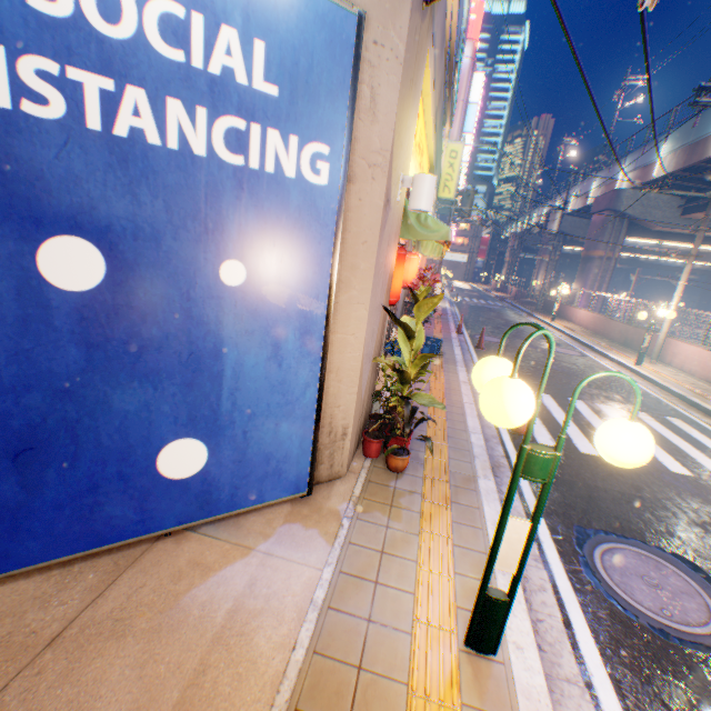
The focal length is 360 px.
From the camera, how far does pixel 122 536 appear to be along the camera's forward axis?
297 cm

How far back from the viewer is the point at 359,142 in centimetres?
326

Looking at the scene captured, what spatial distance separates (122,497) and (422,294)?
144 inches

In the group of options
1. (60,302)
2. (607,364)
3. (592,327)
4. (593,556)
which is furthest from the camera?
(592,327)

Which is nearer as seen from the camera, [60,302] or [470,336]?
[60,302]

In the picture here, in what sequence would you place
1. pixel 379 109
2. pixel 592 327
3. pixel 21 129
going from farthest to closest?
pixel 592 327 > pixel 379 109 > pixel 21 129

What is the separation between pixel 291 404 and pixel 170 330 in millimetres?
1282

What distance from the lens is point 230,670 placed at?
7.56 feet

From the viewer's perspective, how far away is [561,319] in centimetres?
2564

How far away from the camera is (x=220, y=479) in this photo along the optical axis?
10.8ft

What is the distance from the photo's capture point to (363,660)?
2463 millimetres

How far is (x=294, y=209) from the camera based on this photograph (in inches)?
114

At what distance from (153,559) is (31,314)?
215 cm

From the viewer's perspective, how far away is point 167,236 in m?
2.50

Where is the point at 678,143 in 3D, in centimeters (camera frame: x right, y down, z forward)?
(1803, -1182, 1986)

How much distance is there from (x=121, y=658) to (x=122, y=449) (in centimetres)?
134

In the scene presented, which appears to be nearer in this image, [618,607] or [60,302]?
[60,302]

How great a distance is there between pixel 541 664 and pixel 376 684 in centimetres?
141

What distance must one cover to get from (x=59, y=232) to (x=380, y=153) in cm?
266

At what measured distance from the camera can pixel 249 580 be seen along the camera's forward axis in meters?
2.93

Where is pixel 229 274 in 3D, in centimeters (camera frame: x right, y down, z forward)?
(-99, -63, 279)

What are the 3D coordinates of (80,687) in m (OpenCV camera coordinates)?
(-1.64, 1.98, 2.12)

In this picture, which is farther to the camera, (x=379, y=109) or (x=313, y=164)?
(x=379, y=109)
